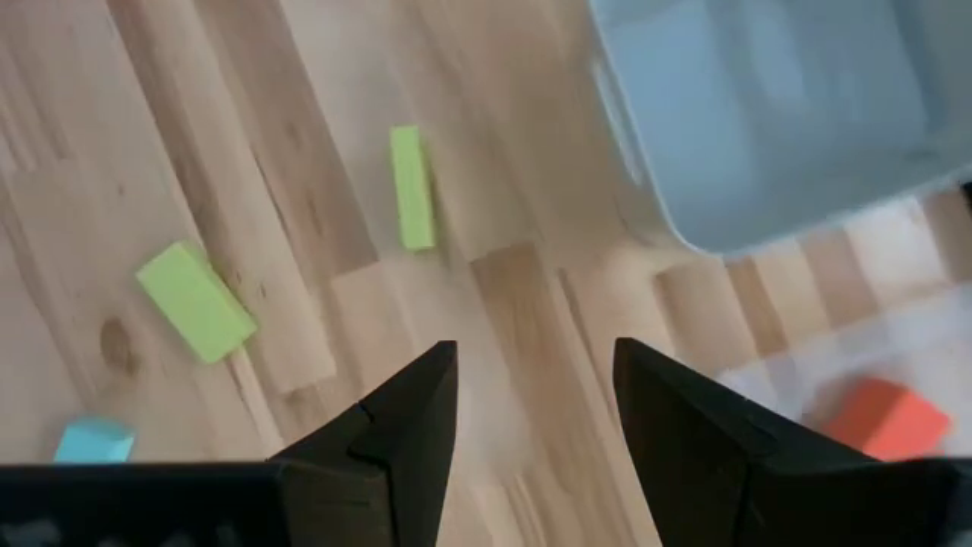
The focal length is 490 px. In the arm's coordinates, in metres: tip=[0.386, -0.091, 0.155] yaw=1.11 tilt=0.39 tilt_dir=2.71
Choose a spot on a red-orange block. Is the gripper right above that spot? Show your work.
Red-orange block: pixel (878, 417)
Going straight down, the gripper lands at: (516, 317)
Offset right in the image ≈ 0.186 m
Offset up in the image ≈ -0.048 m
Image right, in the arm's axes = (cos(yaw), sin(yaw)) = (cos(1.11), sin(1.11)) = (0.445, 0.896)
Image up, in the arm's axes = (-sin(yaw), cos(yaw)) = (-0.896, 0.445)
Move = offset right · image right + offset up · image up = 0.186 · (0.445, 0.896) + (-0.048) · (-0.896, 0.445) = (0.126, 0.145) m
Goal = tip + move = (0.386, -0.091) + (0.126, 0.145) = (0.512, 0.054) m
Distance to move = √(0.126² + 0.145²) = 0.192 m
Lined up (within 0.02 m)? 0.192 ≥ 0.02, so no
